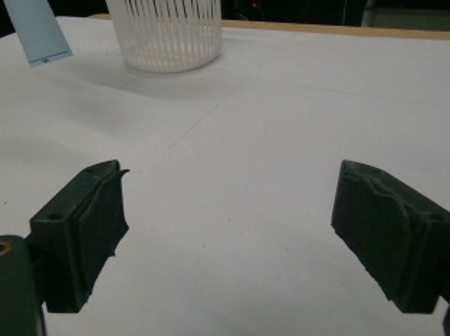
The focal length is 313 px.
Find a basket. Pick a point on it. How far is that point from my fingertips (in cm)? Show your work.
Where the fingertips would meet: at (228, 196), depth ~ 11.2 cm
Basket: at (169, 32), depth ~ 31.4 cm
Forward = object depth - fingertip depth = 31.4 - 11.2 = 20.2 cm
Right of the fingertips ~ -4.3 cm
Down from the fingertips ~ -15.1 cm
Straight-line distance = sqrt(forward**2 + right**2 + down**2) = sqrt(20.2**2 + (-4.3)**2 + (-15.1)**2) = 25.6 cm
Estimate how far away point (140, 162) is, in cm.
23.2
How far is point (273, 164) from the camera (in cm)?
21.5
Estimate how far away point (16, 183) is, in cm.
23.0
